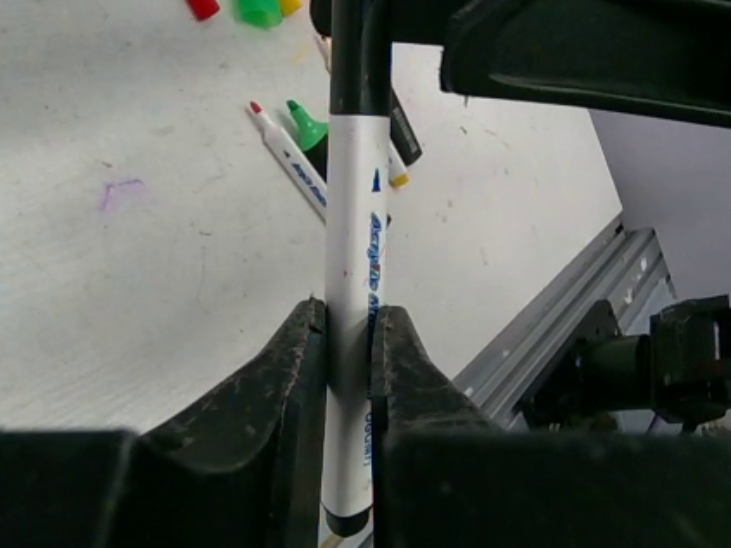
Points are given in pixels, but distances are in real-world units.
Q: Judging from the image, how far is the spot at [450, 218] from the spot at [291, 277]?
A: 16.9cm
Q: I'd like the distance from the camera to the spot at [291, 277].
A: 37.3cm
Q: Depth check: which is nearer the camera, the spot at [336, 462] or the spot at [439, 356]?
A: the spot at [336, 462]
